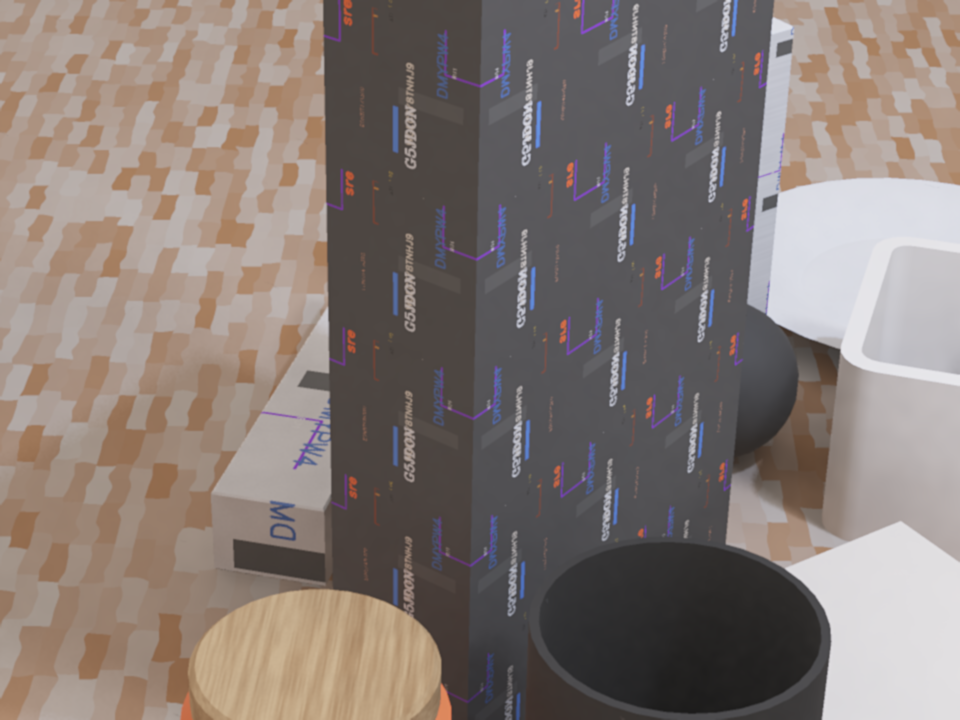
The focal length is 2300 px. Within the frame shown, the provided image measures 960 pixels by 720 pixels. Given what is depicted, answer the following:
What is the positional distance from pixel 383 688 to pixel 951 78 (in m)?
0.766

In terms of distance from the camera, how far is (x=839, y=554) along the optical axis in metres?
0.849

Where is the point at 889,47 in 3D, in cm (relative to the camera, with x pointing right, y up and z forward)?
(24.0, 18.3, 134.9)

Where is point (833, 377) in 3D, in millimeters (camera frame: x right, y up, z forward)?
(157, -8, 1023)

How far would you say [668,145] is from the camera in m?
0.750

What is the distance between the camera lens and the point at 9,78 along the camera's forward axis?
128.7 centimetres

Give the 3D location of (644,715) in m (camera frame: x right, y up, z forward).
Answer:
(0.047, -0.101, 0.654)

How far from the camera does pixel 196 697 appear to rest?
0.650 meters

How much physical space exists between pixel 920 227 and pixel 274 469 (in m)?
0.402

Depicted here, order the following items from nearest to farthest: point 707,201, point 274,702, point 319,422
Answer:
point 274,702, point 707,201, point 319,422

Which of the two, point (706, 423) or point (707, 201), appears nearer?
point (707, 201)

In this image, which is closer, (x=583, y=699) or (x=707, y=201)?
(x=583, y=699)

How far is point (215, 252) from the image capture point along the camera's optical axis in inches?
43.85

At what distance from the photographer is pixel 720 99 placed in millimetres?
769

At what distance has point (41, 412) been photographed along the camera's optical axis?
0.986m

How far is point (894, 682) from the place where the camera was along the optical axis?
0.785 metres

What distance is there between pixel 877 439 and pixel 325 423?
0.217 meters

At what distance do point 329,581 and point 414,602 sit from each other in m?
0.131

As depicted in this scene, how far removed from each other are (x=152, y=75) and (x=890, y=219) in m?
0.427

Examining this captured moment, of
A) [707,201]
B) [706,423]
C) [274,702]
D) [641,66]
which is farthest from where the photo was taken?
[706,423]

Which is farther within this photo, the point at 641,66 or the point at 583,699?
the point at 641,66

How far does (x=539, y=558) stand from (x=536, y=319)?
3.75 inches

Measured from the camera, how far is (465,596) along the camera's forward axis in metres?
0.742
